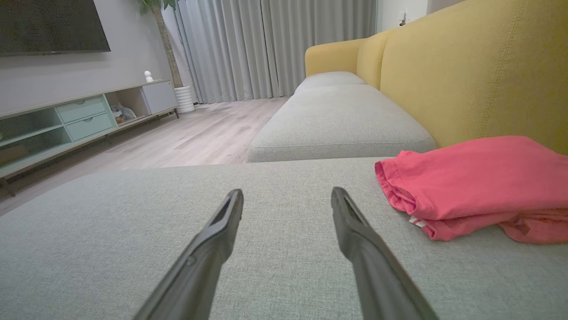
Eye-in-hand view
(1) Can you tell how far the surface at <278, 260> is from the camera, in mm?
Solution: 214
(2) Compare the depth of the surface at <391, 38> and the surface at <73, 71>; which is closer to the camera?
Solution: surface at <391, 38>
(3) Any idea how far the surface at <73, 71> is from the surface at <152, 130>, in mm?
Solution: 825
(4) Tell me if the surface at <87, 222> is beyond 100mm from the camera.
Solution: yes
(5) Give the depth of the surface at <473, 94> relative to the camera. I need it in mm.
Solution: 478
(6) camera to the surface at <152, 130> distance pls
I need it in mm.
Solution: 2438
(7) the depth at the surface at <96, 81>, in mm?
Solution: 2142
